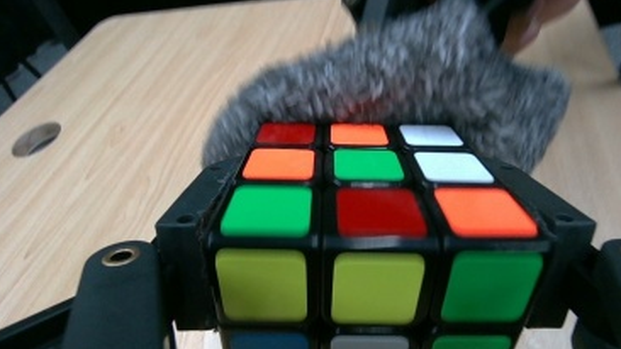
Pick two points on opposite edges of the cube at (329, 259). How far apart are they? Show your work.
Physical span ≈ 6.1 cm
Edges: (209, 259), (550, 259)
Span in the image = 550 - 209 = 341 px
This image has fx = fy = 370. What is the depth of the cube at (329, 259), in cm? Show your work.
Depth = focal length × physical span / span in the image = 370 × 6.1 / 341 = 6.6 cm
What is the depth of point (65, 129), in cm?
37.0
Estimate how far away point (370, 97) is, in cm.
11.2
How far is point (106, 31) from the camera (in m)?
0.51
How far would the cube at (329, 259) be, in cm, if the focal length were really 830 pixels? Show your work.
Depth = focal length × physical span / span in the image = 830 × 6.1 / 341 = 14.8 cm
